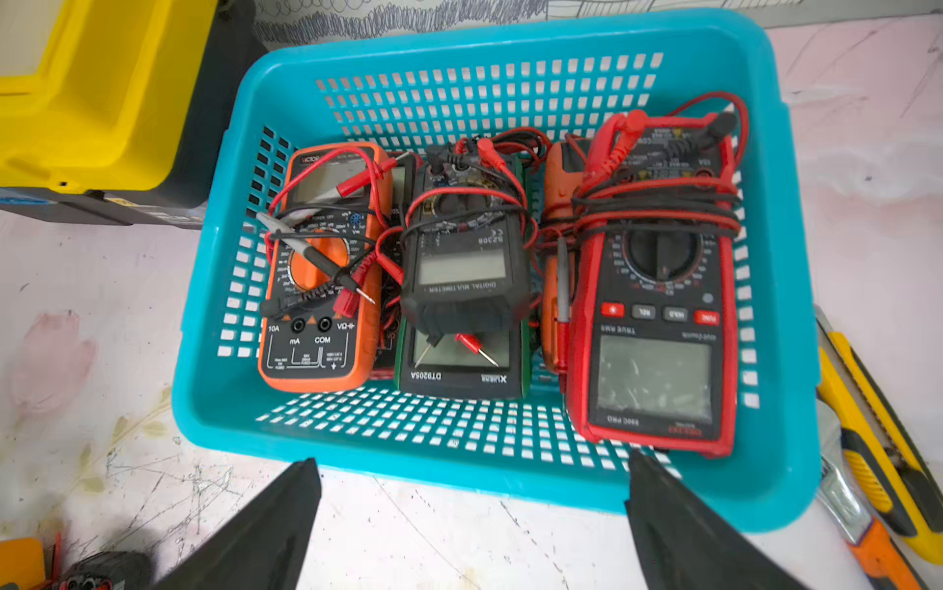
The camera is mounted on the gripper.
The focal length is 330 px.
> Relative to my gripper, is the basket @ (410, 93) on the left or the right?
My answer: left.
> Ignoring left-right and up-down, how far ahead of the fingers along the gripper's axis is the basket @ (410, 93)? [centimeters]
Roughly 22.9cm ahead of the tips.
> Tell me how far the end effector's fingertips are from the black multimeter @ (466, 275). [centimeters]
It measures 9.4cm.
